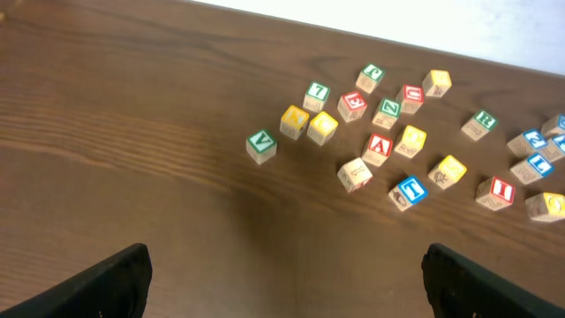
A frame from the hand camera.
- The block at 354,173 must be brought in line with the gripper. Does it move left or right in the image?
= left
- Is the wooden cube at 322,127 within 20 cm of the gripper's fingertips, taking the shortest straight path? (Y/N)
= N
